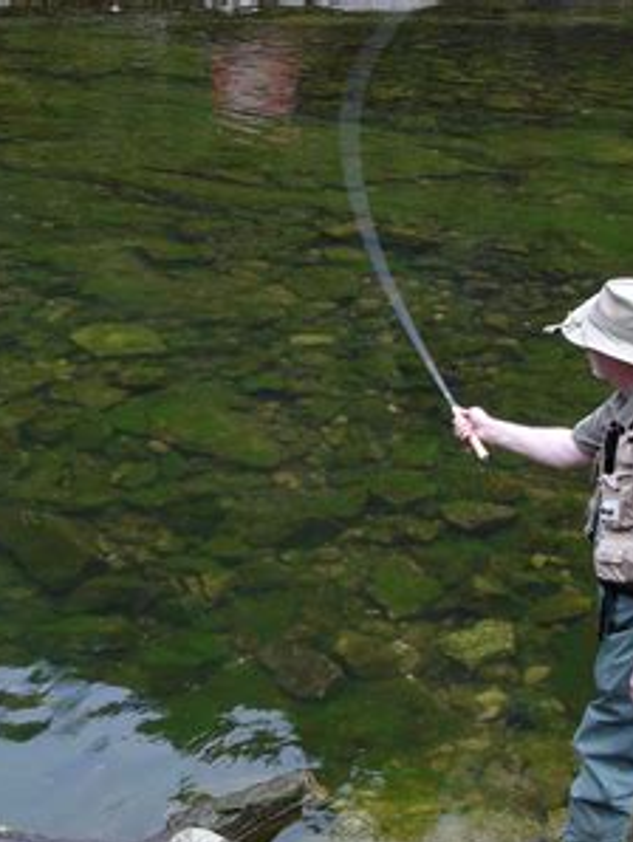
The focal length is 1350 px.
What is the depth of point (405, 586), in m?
5.961
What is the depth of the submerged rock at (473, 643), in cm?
559.4
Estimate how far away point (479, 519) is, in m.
6.496
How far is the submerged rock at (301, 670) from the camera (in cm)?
544.1
